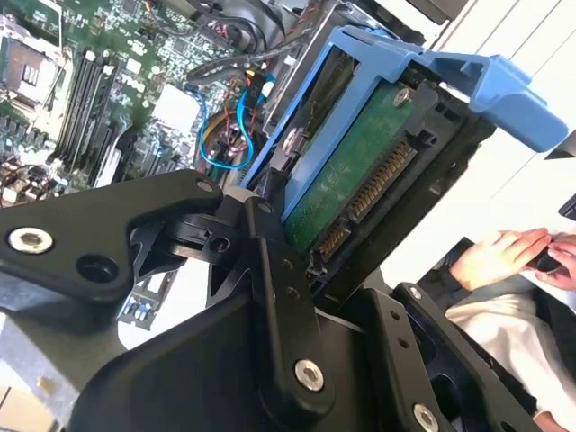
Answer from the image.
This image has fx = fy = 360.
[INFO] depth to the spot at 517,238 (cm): 63.7
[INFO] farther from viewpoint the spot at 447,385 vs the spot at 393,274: spot at 393,274
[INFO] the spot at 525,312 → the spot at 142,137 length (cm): 80.9
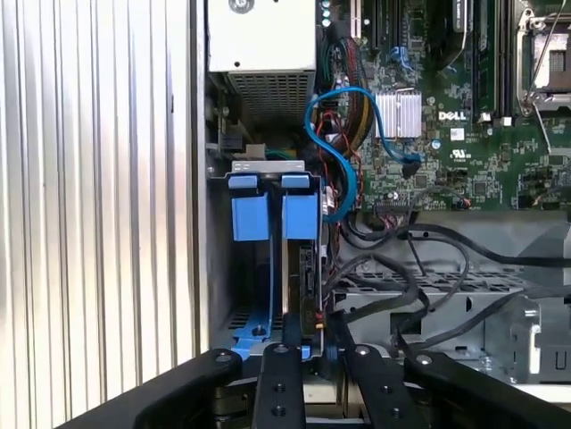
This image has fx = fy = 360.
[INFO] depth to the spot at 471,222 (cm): 36.0
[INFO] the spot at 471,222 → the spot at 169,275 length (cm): 31.7
